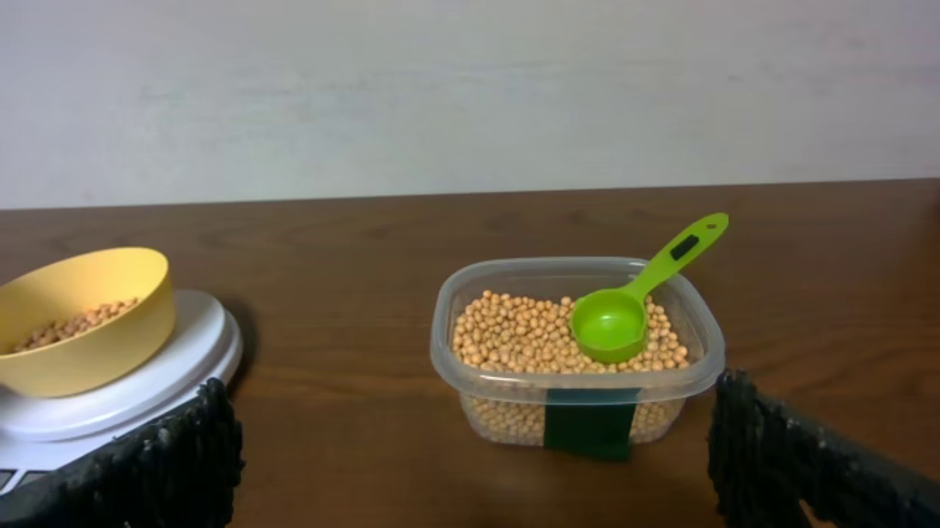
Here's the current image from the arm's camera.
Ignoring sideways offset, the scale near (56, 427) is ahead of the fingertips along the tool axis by fourteen centimetres.
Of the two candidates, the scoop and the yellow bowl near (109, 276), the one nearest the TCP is the scoop.
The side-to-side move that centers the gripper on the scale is twenty-four centimetres left.
